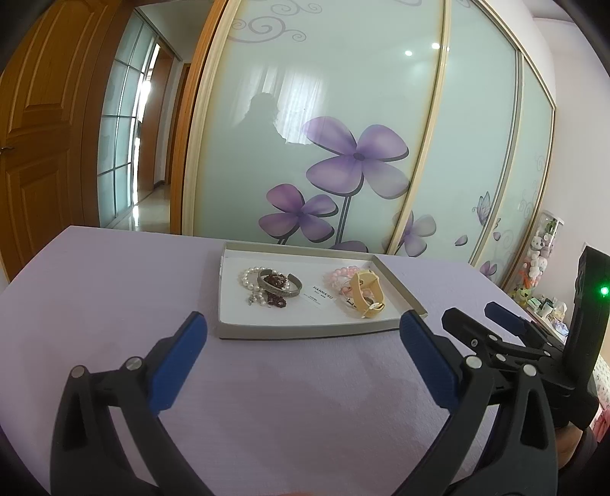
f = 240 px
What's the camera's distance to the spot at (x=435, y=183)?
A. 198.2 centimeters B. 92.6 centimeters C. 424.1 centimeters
B.
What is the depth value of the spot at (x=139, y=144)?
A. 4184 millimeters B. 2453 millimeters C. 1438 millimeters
B.
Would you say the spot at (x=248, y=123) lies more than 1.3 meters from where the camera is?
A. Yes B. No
B.
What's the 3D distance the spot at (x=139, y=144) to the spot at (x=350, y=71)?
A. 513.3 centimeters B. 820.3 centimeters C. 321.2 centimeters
C.
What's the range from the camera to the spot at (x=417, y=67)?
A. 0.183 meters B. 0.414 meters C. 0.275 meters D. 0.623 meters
D.
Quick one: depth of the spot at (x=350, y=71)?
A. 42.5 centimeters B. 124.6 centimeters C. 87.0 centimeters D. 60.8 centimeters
D.
